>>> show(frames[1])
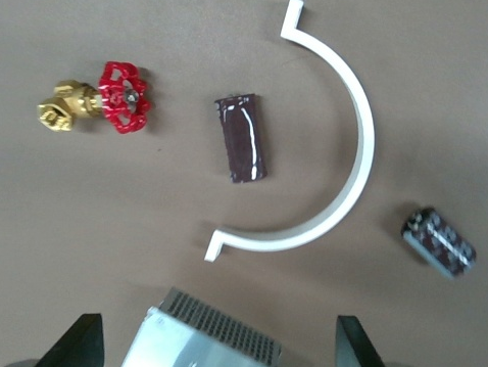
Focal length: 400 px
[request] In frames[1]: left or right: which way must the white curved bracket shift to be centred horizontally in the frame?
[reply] Left
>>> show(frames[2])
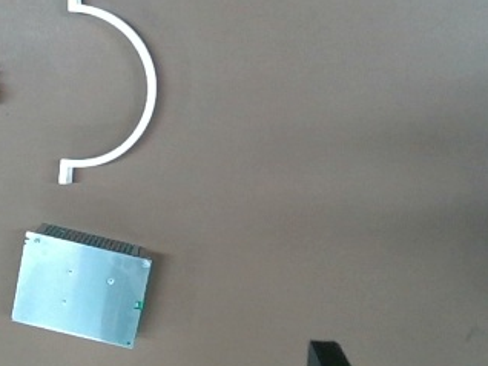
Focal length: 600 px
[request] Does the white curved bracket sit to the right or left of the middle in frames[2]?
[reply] Left
